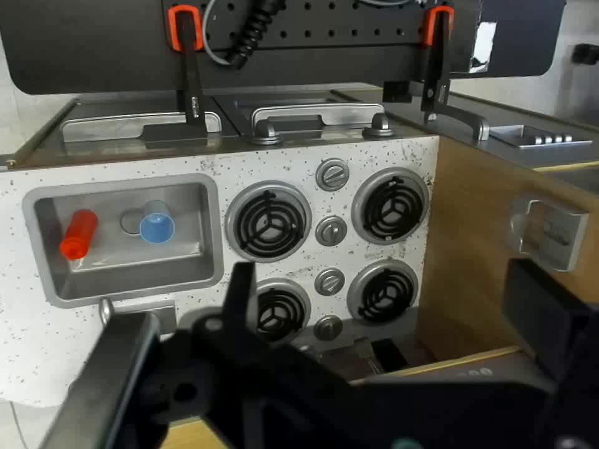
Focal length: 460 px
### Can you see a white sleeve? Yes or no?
no

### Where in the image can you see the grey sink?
155,270

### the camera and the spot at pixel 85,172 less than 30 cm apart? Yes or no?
no

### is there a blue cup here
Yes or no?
yes

